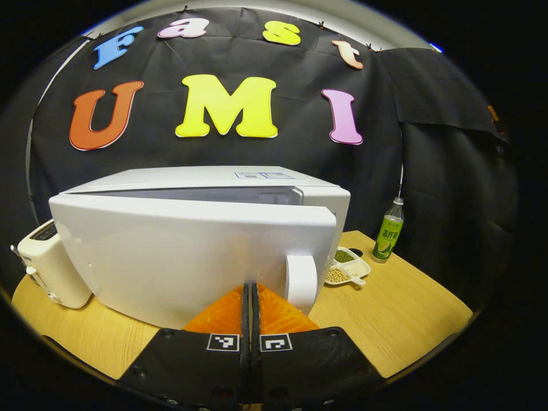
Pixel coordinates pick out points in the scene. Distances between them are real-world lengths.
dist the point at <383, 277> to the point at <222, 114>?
Approximately 69.9 cm

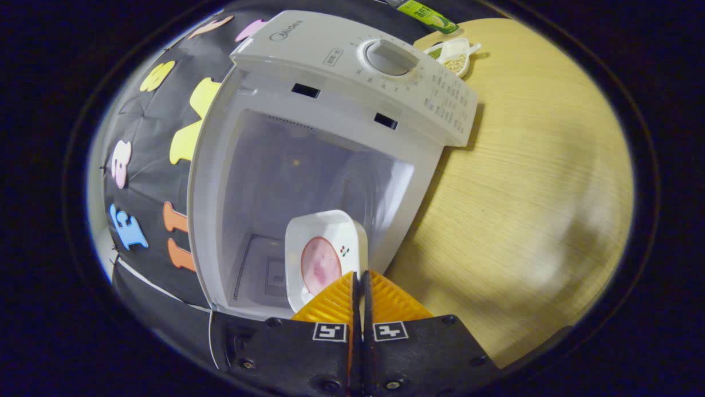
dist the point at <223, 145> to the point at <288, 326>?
Approximately 17.6 cm

